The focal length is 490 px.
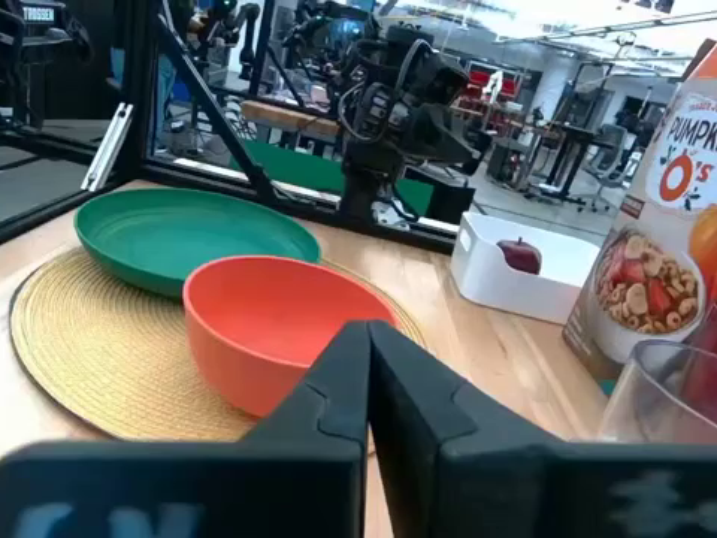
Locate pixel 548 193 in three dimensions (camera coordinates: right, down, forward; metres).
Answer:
(1.875, -0.750, 4.981)

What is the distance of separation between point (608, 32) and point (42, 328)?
532.0cm

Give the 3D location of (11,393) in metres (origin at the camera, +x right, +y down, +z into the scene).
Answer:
(-0.211, 0.076, 0.274)

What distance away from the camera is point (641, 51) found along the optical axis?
14.848ft

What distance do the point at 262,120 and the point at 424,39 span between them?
1.457 meters

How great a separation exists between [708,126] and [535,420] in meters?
0.273

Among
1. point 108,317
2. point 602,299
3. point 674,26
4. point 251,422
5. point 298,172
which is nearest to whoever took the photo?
point 251,422

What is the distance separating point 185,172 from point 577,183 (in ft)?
15.914

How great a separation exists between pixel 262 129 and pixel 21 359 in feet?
6.151

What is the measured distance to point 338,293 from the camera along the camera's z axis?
39.4 cm

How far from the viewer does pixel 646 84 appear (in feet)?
15.045

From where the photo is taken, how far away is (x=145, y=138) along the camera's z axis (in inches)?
27.86

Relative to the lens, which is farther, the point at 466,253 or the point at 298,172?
the point at 298,172

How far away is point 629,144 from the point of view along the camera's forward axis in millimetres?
4745

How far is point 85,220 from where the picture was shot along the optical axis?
461 millimetres

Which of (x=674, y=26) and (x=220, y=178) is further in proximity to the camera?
(x=674, y=26)

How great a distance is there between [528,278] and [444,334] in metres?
0.146

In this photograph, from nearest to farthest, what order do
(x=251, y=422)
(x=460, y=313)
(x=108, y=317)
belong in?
(x=251, y=422), (x=108, y=317), (x=460, y=313)

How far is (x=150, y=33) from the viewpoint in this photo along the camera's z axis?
2.166 feet

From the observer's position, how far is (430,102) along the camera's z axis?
58.9 cm

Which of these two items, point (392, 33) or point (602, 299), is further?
point (392, 33)

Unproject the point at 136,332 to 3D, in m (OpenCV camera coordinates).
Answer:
(-0.172, 0.049, 0.361)

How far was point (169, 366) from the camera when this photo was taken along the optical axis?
0.335m
